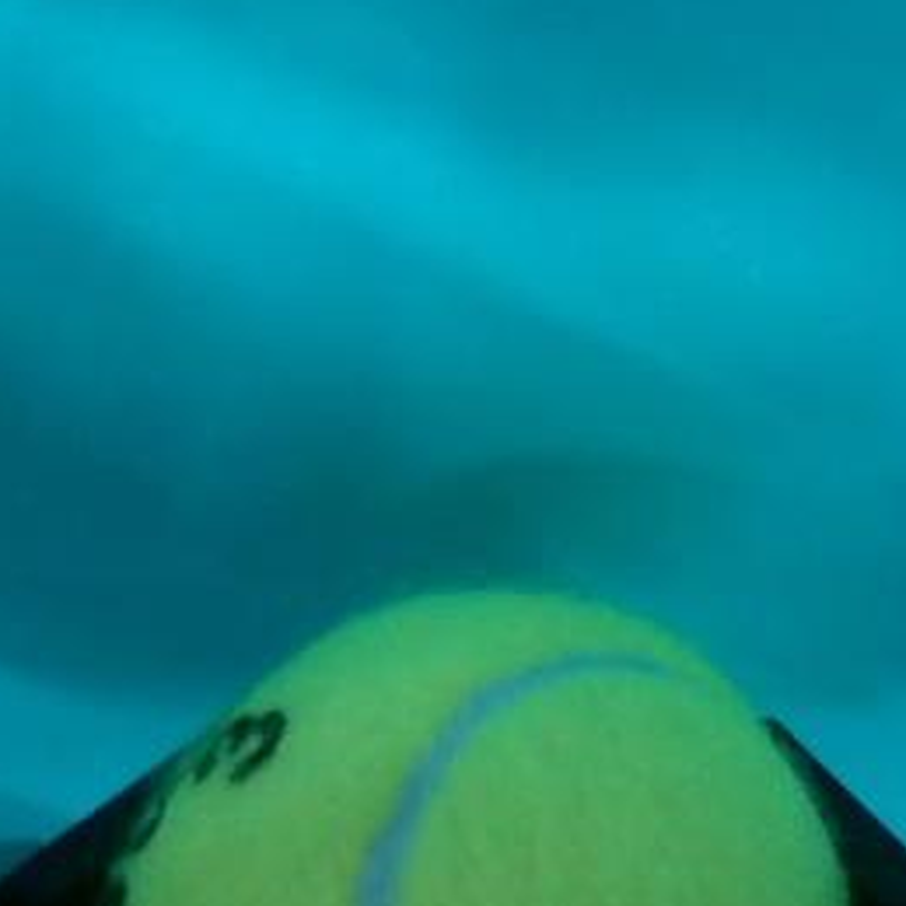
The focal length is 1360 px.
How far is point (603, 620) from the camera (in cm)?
12.2
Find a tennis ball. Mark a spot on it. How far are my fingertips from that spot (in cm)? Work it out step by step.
Where the fingertips would meet: at (517, 757), depth ~ 16.4 cm
Tennis ball: at (494, 851), depth ~ 9.4 cm
Forward = object depth - fingertip depth = 9.4 - 16.4 = -7.0 cm
Right of the fingertips ~ 0.3 cm
Down from the fingertips ~ -1.9 cm
Total distance = sqrt(forward**2 + right**2 + down**2) = sqrt((-7.0)**2 + 0.3**2 + (-1.9)**2) = 7.3 cm
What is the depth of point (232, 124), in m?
0.148
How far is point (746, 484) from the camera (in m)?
0.164
